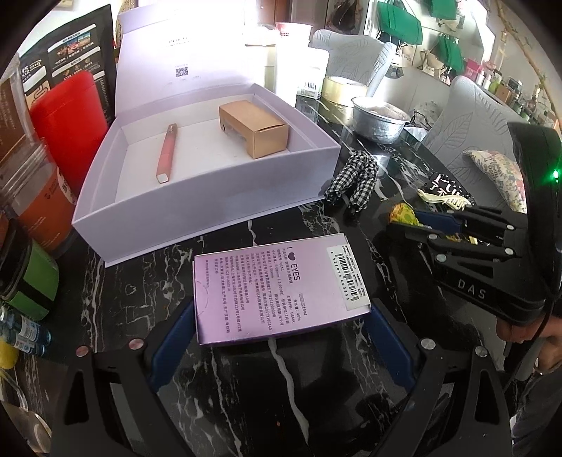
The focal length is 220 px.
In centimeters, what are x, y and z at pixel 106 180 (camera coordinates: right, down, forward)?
(-18.2, -6.0, 16.6)

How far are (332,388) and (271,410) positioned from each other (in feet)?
0.133

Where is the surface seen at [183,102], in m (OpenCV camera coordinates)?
(-0.141, -0.198, 0.248)

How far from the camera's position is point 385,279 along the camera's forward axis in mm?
158

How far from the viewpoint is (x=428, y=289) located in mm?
153

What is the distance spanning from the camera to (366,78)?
44.6cm

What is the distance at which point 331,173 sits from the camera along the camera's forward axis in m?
0.182

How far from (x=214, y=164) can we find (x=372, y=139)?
0.228 metres

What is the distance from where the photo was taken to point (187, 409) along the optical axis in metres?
0.094

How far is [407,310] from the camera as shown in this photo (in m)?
0.142

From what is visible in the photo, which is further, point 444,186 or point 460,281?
point 444,186

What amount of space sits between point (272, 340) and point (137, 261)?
124 mm

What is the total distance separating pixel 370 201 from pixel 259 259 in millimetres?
150

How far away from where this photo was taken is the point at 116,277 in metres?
0.139

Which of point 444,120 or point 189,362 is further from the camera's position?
point 444,120

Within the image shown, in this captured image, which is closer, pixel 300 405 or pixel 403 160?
pixel 300 405

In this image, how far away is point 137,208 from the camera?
0.122m
